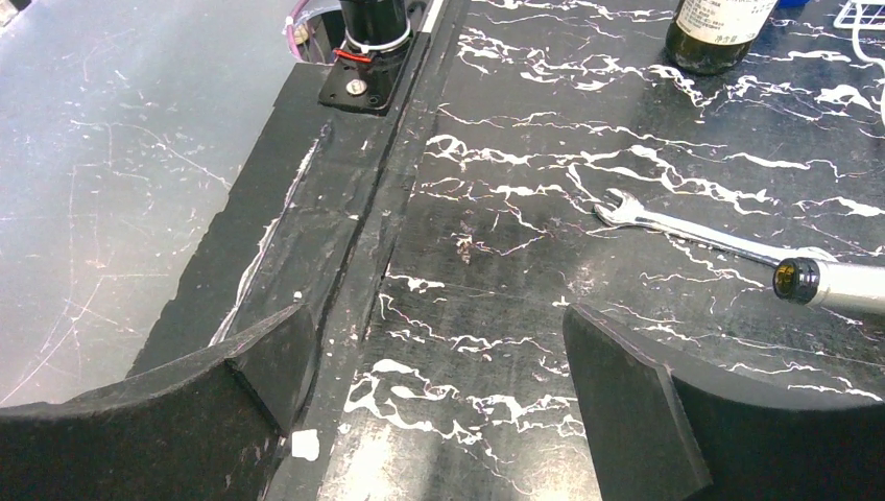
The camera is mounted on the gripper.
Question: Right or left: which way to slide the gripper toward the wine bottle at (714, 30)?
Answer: Looks like right.

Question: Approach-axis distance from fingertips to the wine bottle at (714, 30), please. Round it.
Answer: About 0.31 m, forward only.

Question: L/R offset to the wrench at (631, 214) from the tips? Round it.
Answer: It's 0.15 m to the right.

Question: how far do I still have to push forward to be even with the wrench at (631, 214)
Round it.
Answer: Approximately 0.17 m.

